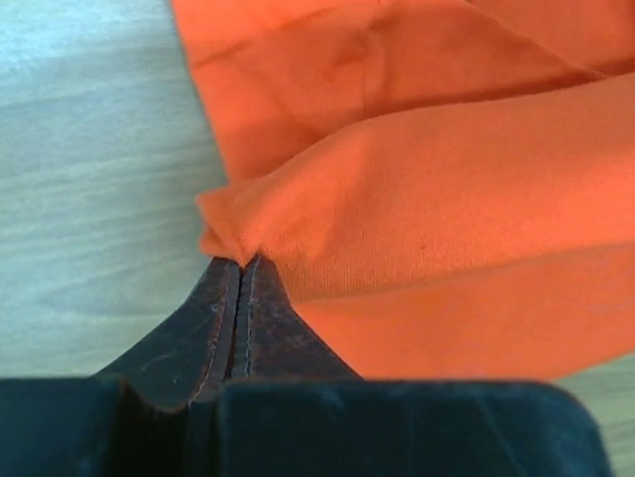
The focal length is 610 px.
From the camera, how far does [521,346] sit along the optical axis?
0.277 metres

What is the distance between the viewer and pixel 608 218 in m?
0.163

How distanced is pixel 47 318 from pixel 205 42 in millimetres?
128

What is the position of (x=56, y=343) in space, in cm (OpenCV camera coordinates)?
(-10.8, 4.3, 24.4)

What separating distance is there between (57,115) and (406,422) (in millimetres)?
219

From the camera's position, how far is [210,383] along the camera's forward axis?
7.4 cm

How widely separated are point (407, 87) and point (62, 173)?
0.456 ft

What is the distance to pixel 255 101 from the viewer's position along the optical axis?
22.7 cm

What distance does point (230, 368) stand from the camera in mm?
82

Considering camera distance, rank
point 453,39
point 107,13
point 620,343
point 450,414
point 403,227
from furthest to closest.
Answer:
point 620,343, point 453,39, point 107,13, point 403,227, point 450,414

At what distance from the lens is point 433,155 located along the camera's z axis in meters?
0.159

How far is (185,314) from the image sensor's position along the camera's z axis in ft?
0.338

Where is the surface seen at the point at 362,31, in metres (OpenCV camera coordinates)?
(0.017, -0.078, 0.226)

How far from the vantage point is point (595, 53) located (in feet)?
0.832

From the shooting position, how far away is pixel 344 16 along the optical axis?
8.79 inches

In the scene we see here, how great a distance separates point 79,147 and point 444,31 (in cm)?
14.8

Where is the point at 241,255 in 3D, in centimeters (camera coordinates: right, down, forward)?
(-1.8, 0.4, 14.3)

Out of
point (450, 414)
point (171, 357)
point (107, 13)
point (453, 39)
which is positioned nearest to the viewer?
point (450, 414)

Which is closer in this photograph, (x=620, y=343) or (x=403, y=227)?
(x=403, y=227)

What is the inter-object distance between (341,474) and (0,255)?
0.768 ft

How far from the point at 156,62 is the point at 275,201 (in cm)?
10.6

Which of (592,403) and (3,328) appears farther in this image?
(592,403)

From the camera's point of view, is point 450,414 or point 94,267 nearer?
point 450,414
